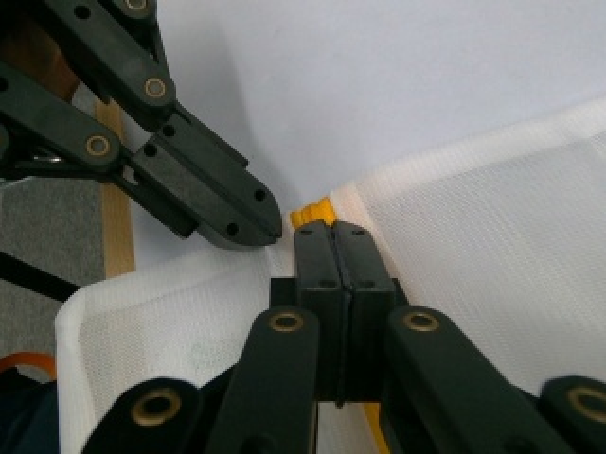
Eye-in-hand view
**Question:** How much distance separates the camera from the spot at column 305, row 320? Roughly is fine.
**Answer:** About 6 centimeters.

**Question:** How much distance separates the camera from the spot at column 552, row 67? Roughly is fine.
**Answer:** About 14 centimeters.

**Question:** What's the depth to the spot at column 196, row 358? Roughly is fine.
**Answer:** About 11 centimeters.

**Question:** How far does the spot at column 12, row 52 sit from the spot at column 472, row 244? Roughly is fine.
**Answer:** About 13 centimeters.

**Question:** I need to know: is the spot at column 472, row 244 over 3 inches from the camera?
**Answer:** Yes.

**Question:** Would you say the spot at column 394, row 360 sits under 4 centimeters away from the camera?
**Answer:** No.

